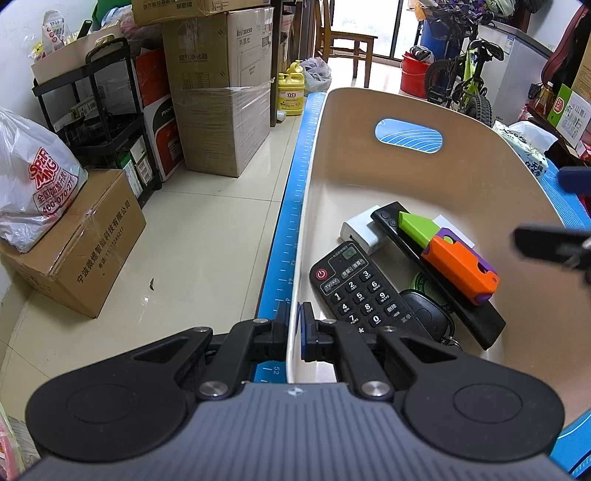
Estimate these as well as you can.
Prompt: Looking at this photo, what's the depth of the spot at pixel column 474, row 276?
Response: approx. 17.6 cm

Prompt: What's the distance to the spot at pixel column 496, row 157 from the camera position?
Response: approx. 22.6 cm

Prompt: the spot at pixel column 396, row 62 further from lens than the spot at pixel column 179, row 21
Response: yes

Prompt: How much distance lies between the spot at pixel column 355, row 291 and the spot at pixel column 474, row 276, point to point?
Response: approx. 9.4 cm

